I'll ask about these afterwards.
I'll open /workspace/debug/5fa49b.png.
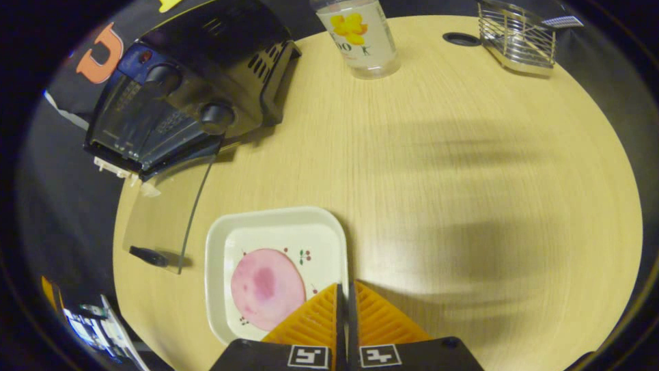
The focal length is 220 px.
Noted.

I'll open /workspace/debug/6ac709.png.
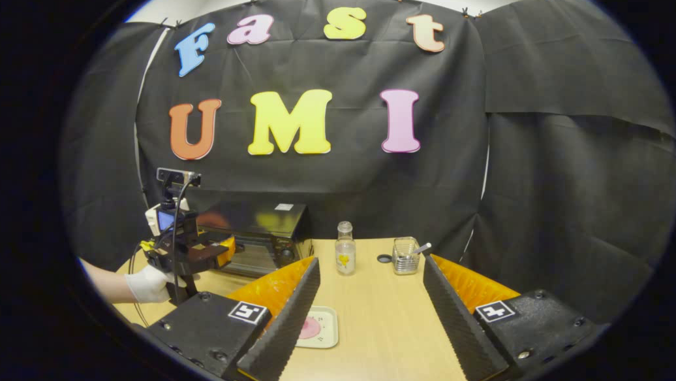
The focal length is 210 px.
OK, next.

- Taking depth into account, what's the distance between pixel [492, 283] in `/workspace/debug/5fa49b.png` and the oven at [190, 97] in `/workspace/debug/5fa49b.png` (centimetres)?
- 30.4 centimetres
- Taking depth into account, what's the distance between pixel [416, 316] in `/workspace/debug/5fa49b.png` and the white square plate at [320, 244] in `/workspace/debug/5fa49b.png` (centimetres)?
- 9.8 centimetres
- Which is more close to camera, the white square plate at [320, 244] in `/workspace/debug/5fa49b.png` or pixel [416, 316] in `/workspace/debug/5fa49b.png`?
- Pixel [416, 316] in `/workspace/debug/5fa49b.png`
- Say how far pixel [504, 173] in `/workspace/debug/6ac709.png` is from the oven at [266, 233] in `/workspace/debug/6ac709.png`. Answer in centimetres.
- 98.0 centimetres
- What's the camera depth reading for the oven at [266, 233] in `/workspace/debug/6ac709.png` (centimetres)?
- 49.8 centimetres
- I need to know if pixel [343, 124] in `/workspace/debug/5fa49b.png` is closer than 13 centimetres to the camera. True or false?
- False
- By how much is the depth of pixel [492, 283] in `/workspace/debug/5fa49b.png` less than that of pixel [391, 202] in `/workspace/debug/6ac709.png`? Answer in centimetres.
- 79.8 centimetres
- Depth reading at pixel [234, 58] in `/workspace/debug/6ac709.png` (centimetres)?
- 68.2 centimetres
